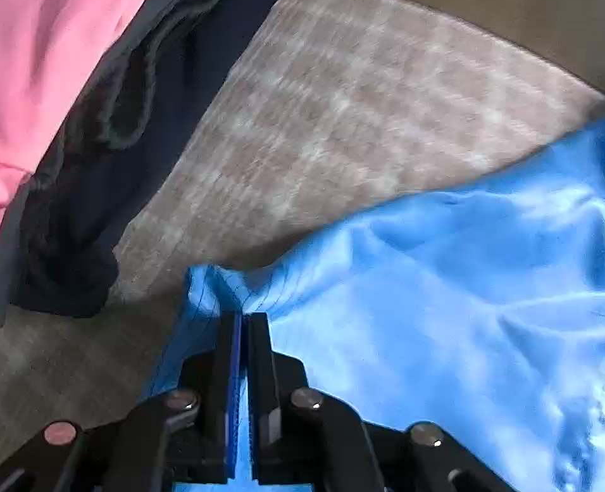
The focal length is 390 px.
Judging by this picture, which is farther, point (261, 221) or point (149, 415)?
point (261, 221)

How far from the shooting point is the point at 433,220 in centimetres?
18.1

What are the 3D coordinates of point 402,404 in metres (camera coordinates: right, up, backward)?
(0.046, -0.070, -0.161)

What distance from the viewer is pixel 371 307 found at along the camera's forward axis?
0.176m

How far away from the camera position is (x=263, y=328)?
0.379ft

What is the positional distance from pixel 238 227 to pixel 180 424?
5.35 inches

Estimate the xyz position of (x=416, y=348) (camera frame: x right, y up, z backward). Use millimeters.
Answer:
(53, -47, -171)

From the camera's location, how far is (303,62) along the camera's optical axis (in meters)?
0.228

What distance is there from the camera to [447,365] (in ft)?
0.547

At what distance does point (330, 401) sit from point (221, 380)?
2.7 cm

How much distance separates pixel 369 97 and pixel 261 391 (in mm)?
182

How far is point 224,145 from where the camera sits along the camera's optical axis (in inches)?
8.46

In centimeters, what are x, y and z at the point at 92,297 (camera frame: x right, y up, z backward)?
(-10.7, -2.8, -17.9)

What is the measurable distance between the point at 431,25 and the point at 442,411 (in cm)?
23.6

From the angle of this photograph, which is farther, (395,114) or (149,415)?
(395,114)

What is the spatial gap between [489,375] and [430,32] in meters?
0.212

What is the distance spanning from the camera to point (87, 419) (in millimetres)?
173

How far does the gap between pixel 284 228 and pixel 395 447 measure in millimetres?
137

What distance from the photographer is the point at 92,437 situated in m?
0.067

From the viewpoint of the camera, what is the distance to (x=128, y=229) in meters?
0.204

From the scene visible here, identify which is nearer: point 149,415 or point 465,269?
point 149,415
